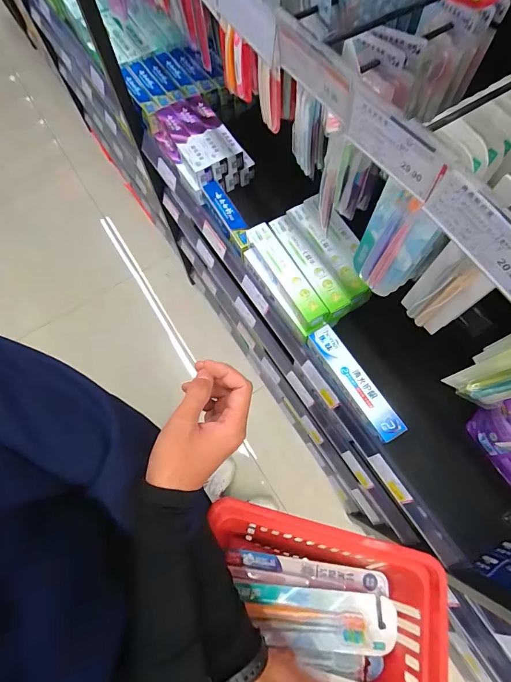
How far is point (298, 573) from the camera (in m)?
0.47
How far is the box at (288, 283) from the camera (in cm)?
67.0
